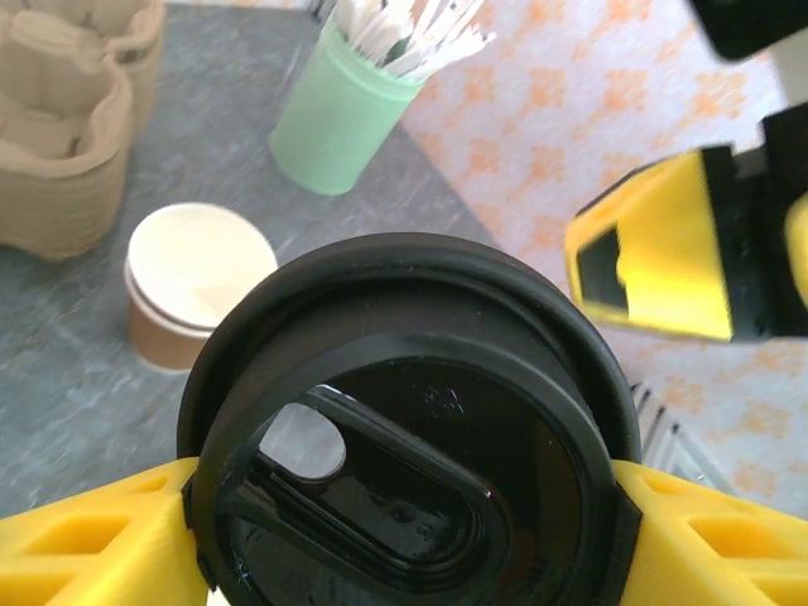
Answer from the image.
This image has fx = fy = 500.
Based on this photo, what's the distance between the cup at pixel x=346, y=104 and the lid at pixel x=197, y=255? In cm, please. 22.7 centimetres.
Need the farther of the cup at pixel x=346, y=104 and the lid at pixel x=197, y=255 from the camera. The cup.
With the gripper opened to 4.2 centimetres, will the cup at pixel x=346, y=104 fit between the fingers? Write 1 for yes and 0 for no. 0
